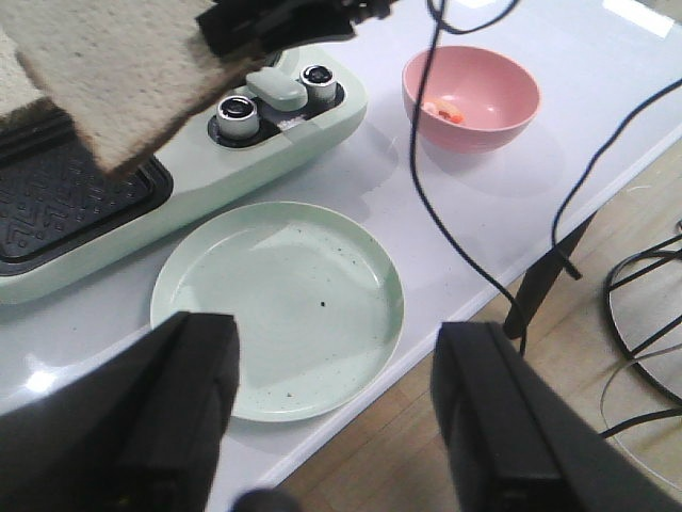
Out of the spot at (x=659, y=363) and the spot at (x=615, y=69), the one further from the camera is the spot at (x=659, y=363).
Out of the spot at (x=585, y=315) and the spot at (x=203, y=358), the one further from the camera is the spot at (x=585, y=315).
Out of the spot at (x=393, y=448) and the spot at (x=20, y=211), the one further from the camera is the spot at (x=393, y=448).
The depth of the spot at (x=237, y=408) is 34.8 centimetres.
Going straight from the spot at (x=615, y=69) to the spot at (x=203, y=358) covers 68.9 centimetres.
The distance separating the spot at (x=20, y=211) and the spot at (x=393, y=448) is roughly 93.2 centimetres.
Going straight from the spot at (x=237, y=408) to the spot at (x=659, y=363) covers 126.1 centimetres.
